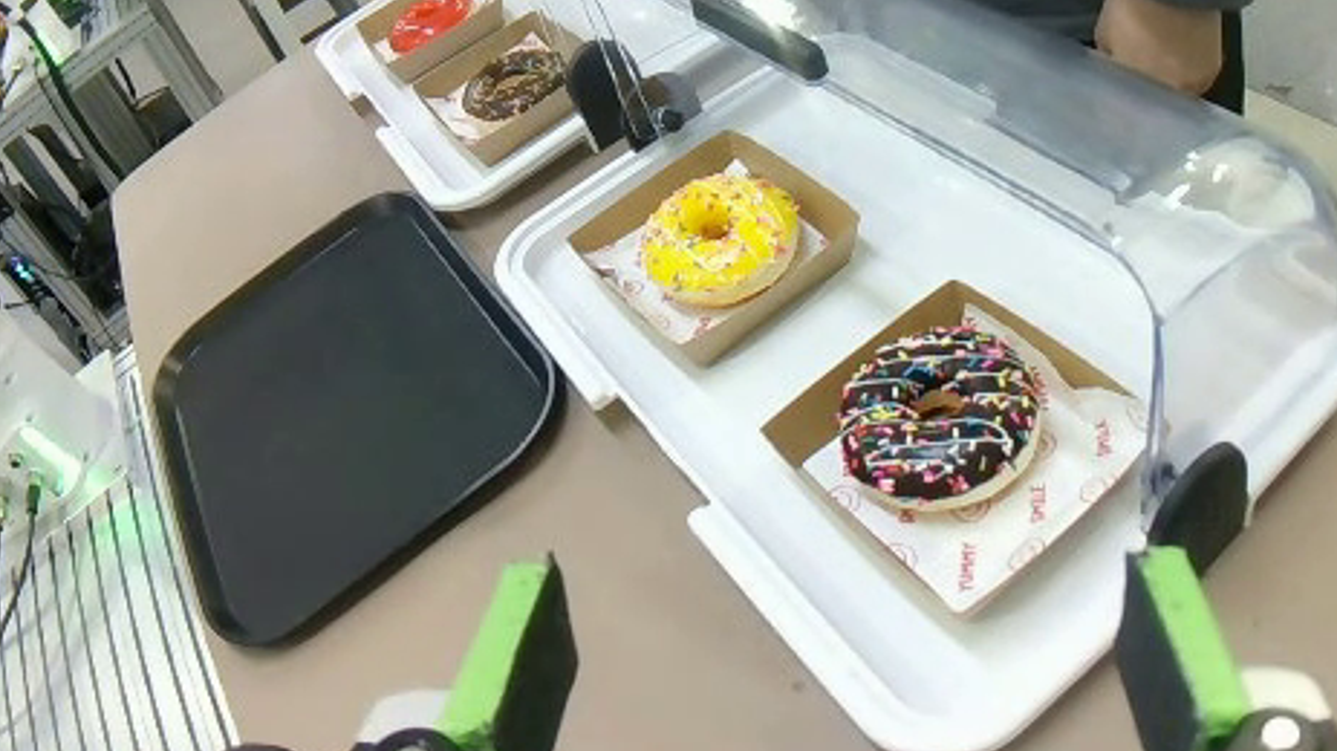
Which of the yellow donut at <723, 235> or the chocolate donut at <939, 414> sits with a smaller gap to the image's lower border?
The chocolate donut

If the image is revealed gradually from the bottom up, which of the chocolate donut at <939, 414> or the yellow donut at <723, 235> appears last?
The yellow donut

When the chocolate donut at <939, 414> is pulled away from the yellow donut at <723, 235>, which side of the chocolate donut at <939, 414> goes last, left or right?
Left

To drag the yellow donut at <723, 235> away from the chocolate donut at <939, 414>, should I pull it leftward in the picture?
Yes

